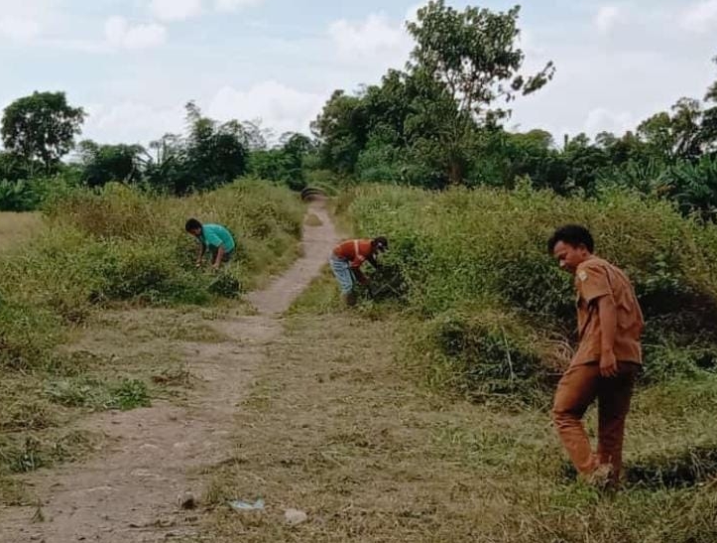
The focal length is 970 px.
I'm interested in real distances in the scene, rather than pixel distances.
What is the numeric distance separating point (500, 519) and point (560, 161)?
27273mm

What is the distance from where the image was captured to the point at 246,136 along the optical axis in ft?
128

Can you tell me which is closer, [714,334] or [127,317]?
[714,334]

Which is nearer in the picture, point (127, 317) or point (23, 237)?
point (127, 317)

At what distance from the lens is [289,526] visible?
5.12 metres

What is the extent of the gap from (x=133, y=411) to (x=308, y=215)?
26.5m

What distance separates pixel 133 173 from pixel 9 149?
13.1m

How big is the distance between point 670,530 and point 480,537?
972mm

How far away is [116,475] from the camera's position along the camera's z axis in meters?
6.01

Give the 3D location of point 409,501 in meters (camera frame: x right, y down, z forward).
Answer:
(0.29, 1.33, 5.58)

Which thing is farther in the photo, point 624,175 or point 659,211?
point 624,175

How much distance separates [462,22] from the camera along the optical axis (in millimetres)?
30357

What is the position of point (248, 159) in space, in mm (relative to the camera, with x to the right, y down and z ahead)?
(-4413, -4486, 38775)

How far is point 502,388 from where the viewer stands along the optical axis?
8391 mm

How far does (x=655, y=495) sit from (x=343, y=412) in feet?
9.87

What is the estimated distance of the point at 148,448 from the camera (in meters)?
6.67

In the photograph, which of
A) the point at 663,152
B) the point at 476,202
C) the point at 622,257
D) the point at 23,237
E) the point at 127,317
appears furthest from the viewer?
the point at 663,152

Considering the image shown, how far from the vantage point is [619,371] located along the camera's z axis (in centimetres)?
568

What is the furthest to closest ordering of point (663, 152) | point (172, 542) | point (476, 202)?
point (663, 152) → point (476, 202) → point (172, 542)

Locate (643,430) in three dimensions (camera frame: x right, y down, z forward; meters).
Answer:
(2.04, 1.14, 7.08)

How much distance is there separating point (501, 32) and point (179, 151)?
1153 cm

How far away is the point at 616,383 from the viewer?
5783mm

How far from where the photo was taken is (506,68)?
1225 inches
